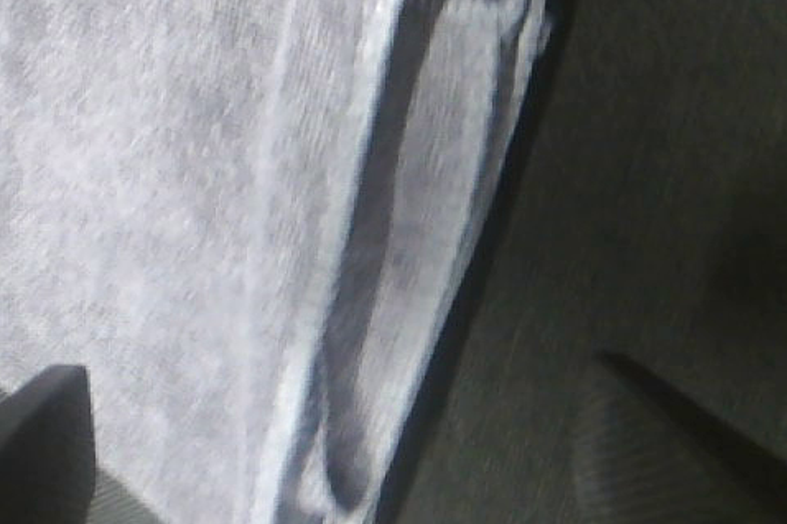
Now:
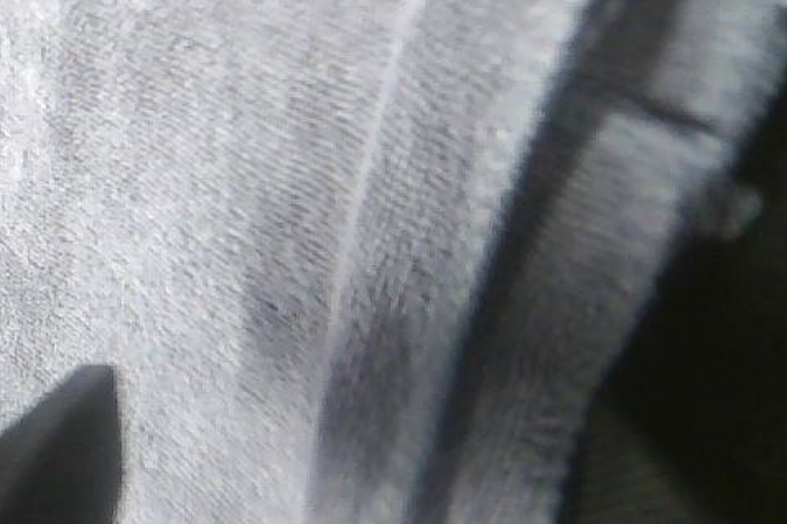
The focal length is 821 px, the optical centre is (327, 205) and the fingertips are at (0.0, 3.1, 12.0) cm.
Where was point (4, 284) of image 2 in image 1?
out of view
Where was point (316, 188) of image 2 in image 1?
[236, 80]
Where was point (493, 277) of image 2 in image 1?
[381, 110]
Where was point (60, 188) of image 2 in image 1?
[11, 113]
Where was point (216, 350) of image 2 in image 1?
[157, 224]
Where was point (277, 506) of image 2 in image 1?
[214, 339]
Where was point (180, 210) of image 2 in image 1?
[123, 113]
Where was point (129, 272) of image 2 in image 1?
[78, 175]
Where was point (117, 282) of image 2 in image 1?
[67, 186]
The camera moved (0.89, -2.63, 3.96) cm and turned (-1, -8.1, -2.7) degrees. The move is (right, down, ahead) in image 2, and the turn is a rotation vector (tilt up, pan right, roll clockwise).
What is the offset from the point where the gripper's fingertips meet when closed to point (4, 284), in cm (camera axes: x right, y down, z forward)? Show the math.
In image 1: out of view, so can't triangulate
Estimated depth ≈ 20.0 cm
Right of the camera = (x - centre x) × depth / focal length = (4 - 327) × 20.0 / 821 = -7.9 cm
Down from the camera = (y - centre y) × depth / focal length = (284 - 205) × 20.0 / 821 = 1.9 cm
From the fingertips = (right, down, depth) - fingertips = (-7.9, 1.9, 20.0) - (0.0, 3.1, 12.0) = (-7.9, -1.2, 8.0) cm
Would the fingertips close on that exact spot? no
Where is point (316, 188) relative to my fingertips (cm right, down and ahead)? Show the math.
In image 1: (236, 80)
Lens distortion: small
Without the rotation = (236, 80) rotated by (1, 8.1, 2.7) degrees = (359, 65)
Parallax in y = 65 - 188 = -123 px
Pixels from centre = 65 - 205 = -140 px
Depth = (focal length × move down - pixels from centre × move ahead) / parallax = (821 × (-2.63) - (-140) × 3.96) / (-123) = (-2159.23 - (-554.4)) / (-123) = -1604.83 / (-123) = 13.0 cm
Right of the camera = (x - centre x) × depth / focal length = (316 - 327) × 13.0 / 821 = -0.2 cm
Down from the camera = (y - centre y) × depth / focal length = (188 - 205) × 13.0 / 821 = -0.3 cm
From the fingertips = (right, down, depth) - fingertips = (-0.2, -0.3, 13.0) - (0.0, 3.1, 12.0) = (-0.2, -3.4, 1.0) cm
Would the fingertips close on that exact spot? no
